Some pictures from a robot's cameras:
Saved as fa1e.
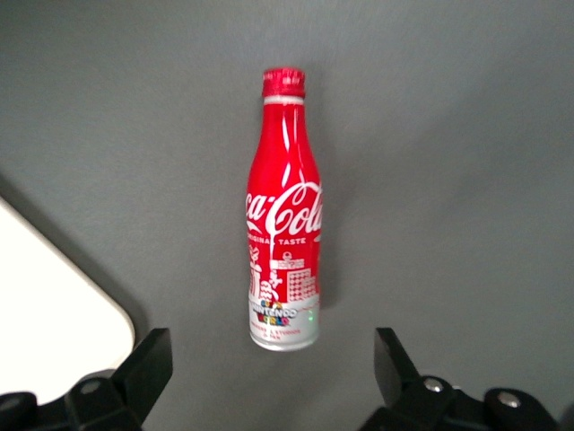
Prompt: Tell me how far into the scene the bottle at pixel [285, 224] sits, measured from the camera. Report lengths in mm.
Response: 213 mm from the camera.

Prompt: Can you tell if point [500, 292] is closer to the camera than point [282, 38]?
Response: no

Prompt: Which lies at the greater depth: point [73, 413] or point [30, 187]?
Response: The more distant is point [30, 187].

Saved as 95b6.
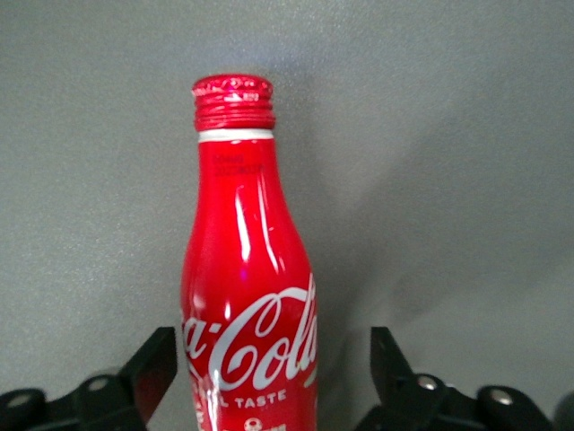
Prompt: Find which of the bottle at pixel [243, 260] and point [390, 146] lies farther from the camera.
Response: I'd go with point [390, 146].

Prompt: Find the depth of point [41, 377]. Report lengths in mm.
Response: Close to 162 mm.

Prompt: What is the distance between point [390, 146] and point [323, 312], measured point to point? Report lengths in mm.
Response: Around 82 mm, point to point.

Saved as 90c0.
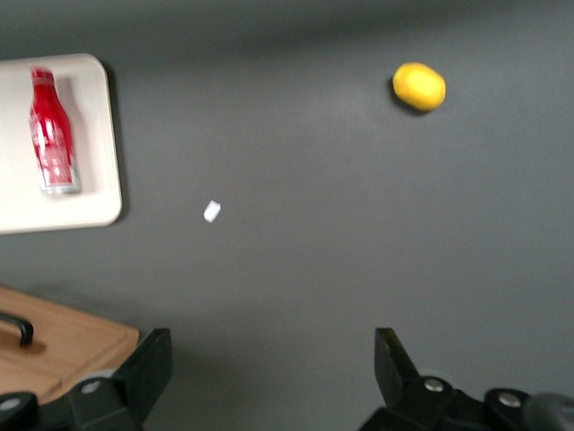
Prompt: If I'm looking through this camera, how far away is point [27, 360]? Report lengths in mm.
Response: Around 415 mm.

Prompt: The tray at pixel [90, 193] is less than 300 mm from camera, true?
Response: no

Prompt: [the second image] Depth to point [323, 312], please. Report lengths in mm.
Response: Depth: 163 mm.

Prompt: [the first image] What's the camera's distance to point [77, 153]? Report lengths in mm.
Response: Somewhere near 251 mm.

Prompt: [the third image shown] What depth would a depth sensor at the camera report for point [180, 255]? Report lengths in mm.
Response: Point [180, 255] sits about 570 mm away.

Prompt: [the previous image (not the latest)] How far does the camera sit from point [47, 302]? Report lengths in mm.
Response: It's about 156 mm away.

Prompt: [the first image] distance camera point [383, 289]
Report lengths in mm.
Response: The depth is 285 mm.

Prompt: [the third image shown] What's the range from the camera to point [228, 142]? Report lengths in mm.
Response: The depth is 557 mm.

